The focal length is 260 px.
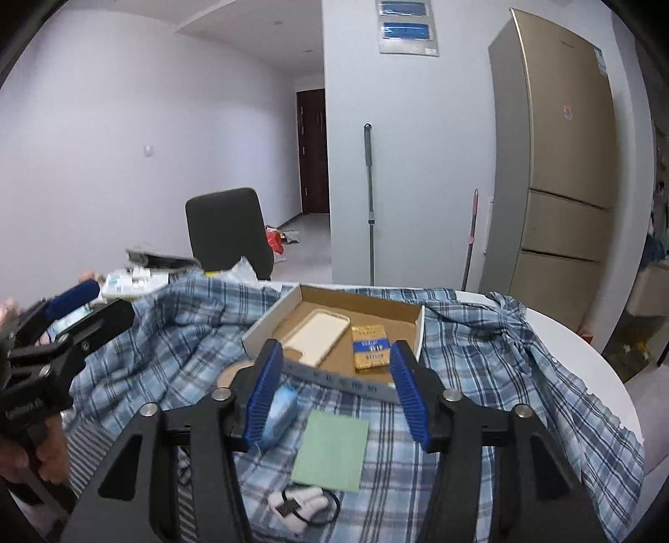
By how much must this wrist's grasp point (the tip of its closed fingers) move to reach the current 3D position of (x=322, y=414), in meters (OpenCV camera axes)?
(-0.013, 0.119, 0.136)

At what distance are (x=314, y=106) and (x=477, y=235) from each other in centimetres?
347.2

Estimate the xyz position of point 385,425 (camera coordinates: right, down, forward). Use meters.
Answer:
(0.061, 0.172, 0.262)

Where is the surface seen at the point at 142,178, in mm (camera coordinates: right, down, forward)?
(-1336, -703, 1333)

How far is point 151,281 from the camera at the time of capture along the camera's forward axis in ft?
1.60

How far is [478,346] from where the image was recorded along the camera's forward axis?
36.9 cm

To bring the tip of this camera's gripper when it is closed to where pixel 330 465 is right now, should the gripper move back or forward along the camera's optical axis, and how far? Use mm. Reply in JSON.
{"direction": "forward", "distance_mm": 85}

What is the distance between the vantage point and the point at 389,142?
120.9 cm

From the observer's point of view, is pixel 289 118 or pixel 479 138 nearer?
pixel 479 138

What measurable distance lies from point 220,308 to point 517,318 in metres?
0.51

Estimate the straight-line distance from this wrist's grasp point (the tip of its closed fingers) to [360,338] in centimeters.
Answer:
26.1

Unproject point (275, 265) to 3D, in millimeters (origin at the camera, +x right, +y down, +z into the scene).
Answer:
(-577, -132, 2537)

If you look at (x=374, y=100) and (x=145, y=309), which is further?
(x=374, y=100)

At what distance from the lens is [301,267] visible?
97.18 inches

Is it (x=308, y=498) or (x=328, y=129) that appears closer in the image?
(x=308, y=498)

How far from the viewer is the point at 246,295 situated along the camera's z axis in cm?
46.2

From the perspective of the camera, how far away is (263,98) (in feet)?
8.50

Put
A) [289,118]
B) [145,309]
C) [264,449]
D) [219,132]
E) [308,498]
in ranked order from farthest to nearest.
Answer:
[289,118] > [219,132] > [145,309] > [264,449] > [308,498]

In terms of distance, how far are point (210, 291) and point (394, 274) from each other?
4.098 feet

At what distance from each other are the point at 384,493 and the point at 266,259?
4.050 feet

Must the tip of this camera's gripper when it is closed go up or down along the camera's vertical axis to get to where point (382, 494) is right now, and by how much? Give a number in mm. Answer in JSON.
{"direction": "down", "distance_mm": 175}

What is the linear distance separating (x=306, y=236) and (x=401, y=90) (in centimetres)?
240.5

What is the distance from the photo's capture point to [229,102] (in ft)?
6.68

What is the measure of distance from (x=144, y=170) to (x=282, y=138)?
2367 mm

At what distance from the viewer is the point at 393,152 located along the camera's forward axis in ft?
4.03

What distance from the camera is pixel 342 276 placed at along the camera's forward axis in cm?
163.0

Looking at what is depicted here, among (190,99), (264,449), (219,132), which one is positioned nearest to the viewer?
(264,449)
